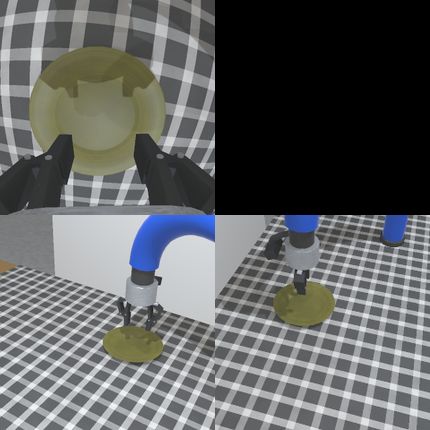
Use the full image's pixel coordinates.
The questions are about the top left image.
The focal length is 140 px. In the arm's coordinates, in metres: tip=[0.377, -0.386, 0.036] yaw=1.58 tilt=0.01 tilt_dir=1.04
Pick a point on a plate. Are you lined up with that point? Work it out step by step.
Plate: at (97, 107)
Where the gripper would land: (102, 116)
Offset right in the picture ≈ -0.007 m
Offset up in the picture ≈ 0.011 m
Picture right, in the arm's axes = (cos(yaw), sin(yaw)) = (cos(1.58), sin(1.58)) = (-0.009, 1.000)
Picture up, in the arm's axes = (-sin(yaw), cos(yaw)) = (-1.000, -0.009)
Move = offset right · picture right + offset up · picture up = -0.007 · (-0.009, 1.000) + 0.011 · (-1.000, -0.009) = (-0.011, -0.007) m
Goal = tip + move = (0.377, -0.386) + (-0.011, -0.007) = (0.366, -0.393) m
Distance to move = √((-0.011)² + (-0.007)²) = 0.013 m
Lined up (within 0.02 m)? 0.013 < 0.02, so yes
